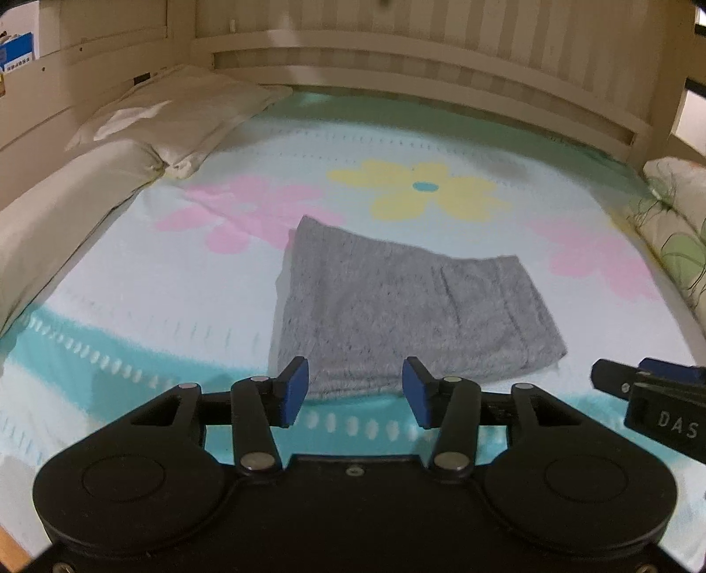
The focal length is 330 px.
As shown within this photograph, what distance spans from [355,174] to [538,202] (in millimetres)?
397

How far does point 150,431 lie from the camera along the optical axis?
0.061m

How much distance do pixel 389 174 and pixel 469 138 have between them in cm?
41.2

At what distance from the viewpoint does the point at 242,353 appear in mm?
318

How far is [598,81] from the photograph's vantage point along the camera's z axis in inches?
32.35

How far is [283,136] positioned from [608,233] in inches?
31.51

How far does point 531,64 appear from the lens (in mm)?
859

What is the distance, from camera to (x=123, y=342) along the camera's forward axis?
30.0 cm

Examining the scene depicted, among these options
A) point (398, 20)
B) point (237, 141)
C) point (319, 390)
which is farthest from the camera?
point (398, 20)

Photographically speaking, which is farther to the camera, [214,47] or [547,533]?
[214,47]

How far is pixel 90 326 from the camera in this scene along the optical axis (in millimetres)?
305

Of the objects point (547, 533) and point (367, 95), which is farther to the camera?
point (367, 95)

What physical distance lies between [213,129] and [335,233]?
0.539 m

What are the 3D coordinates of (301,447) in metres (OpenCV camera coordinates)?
(-0.047, 0.128, 0.240)

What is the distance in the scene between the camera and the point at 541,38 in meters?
0.776

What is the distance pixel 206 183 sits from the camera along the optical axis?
54.7cm

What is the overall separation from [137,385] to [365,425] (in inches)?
9.10

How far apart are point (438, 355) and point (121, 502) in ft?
0.876

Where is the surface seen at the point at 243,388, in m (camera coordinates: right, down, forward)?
(-0.036, 0.031, 0.094)

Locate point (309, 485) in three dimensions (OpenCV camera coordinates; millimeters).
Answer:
(-10, 38, 54)

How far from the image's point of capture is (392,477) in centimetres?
5.7

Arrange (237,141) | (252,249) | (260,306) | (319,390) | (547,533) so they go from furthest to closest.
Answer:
(237,141), (252,249), (260,306), (319,390), (547,533)
